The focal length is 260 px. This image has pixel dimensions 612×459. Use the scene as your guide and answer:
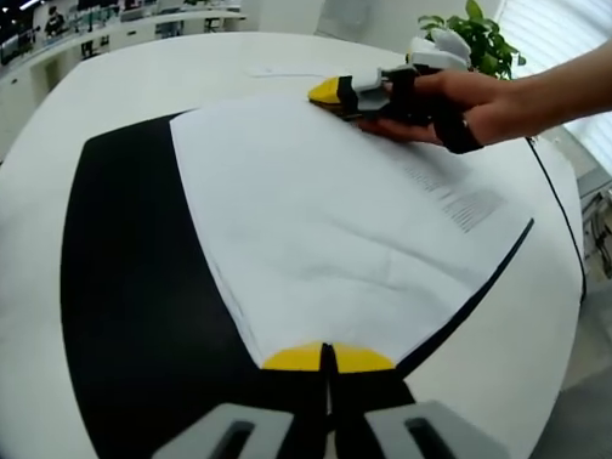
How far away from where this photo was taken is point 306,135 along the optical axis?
0.245 m

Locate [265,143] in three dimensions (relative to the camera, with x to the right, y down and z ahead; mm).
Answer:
(-38, -78, 225)

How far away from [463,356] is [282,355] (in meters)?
0.118

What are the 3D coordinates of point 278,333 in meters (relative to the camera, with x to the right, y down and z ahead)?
(-0.014, 0.052, 0.122)

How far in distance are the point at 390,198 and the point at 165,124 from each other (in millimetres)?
242

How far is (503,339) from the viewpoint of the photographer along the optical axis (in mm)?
138

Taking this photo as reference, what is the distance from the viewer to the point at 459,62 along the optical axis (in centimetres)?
18.5

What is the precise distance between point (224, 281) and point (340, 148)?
6.56 inches

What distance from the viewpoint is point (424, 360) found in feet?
0.412

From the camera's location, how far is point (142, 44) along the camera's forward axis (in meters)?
0.551

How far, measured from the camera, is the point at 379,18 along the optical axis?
211.7 centimetres

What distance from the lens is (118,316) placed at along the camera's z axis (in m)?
0.109

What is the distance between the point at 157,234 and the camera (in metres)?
0.148

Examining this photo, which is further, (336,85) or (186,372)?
(336,85)

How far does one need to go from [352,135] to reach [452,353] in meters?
0.227

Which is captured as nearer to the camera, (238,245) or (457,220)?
(238,245)

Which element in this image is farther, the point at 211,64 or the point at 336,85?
the point at 211,64

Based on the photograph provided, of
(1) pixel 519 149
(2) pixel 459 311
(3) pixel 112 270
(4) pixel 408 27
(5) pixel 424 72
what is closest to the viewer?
(3) pixel 112 270

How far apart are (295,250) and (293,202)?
1.65 inches

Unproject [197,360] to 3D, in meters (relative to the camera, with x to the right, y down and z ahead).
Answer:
(-0.055, 0.064, 0.107)

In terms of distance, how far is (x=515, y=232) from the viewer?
206mm

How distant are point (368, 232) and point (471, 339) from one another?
10.8 centimetres

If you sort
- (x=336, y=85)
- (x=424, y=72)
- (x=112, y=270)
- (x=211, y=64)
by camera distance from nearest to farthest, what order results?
(x=112, y=270) < (x=424, y=72) < (x=336, y=85) < (x=211, y=64)
